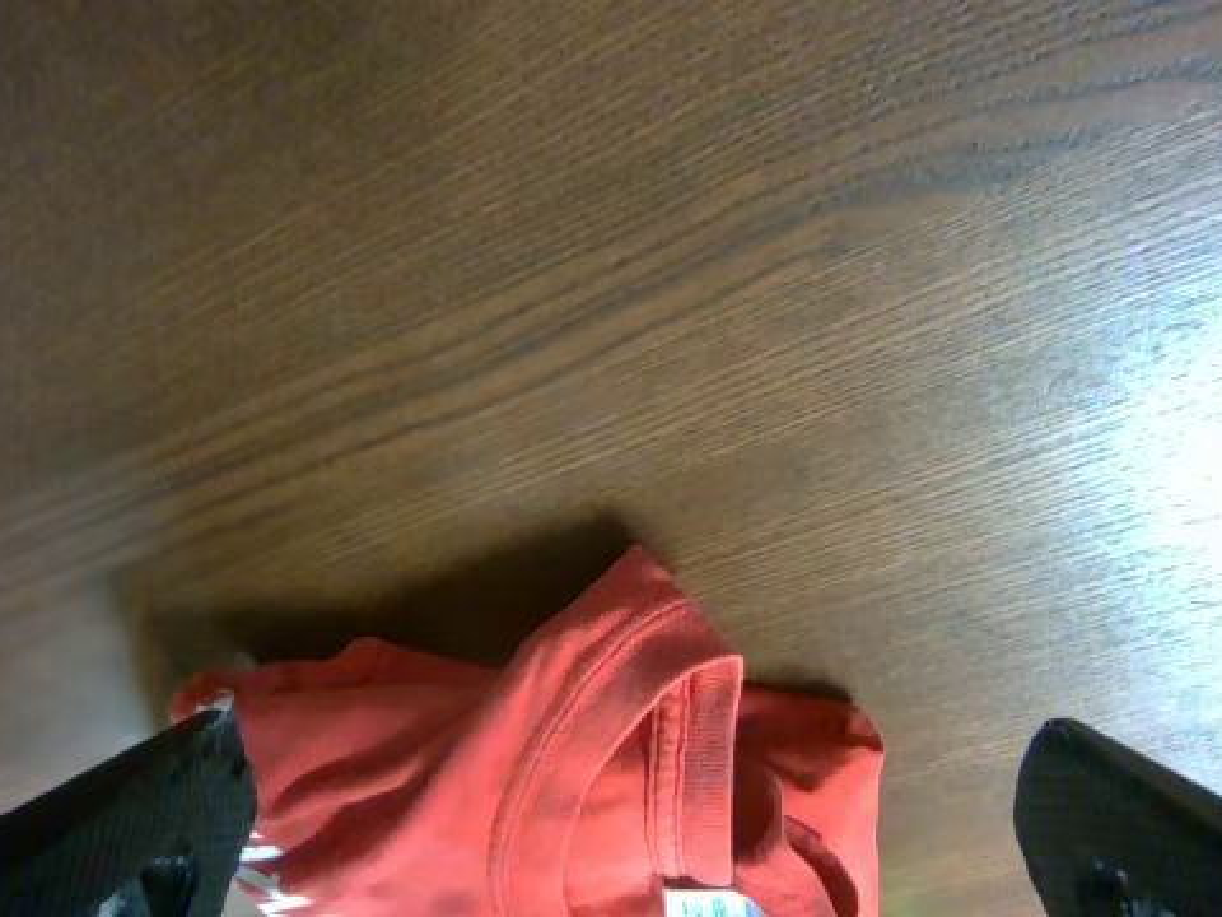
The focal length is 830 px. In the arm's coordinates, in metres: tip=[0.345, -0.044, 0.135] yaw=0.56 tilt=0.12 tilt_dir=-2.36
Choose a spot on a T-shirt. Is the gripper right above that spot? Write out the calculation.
T-shirt: at (566, 785)
Going straight down, the gripper lands at: (698, 349)
Offset right in the image ~ -0.031 m
Offset up in the image ~ -0.113 m
Image right, in the arm's axes = (cos(yaw), sin(yaw)) = (cos(0.56), sin(0.56)) = (0.847, 0.531)
Image up, in the arm's axes = (-sin(yaw), cos(yaw)) = (-0.531, 0.847)
Move = offset right * image right + offset up * image up = -0.031 * (0.847, 0.531) + (-0.113) * (-0.531, 0.847) = (0.034, -0.112) m
Target = tip + move = (0.345, -0.044) + (0.034, -0.112) = (0.379, -0.156) m
Length of the move = sqrt(0.034**2 + (-0.112)**2) = 0.117 m
Lined up (within 0.02 m)? 0.117 >= 0.02, so no
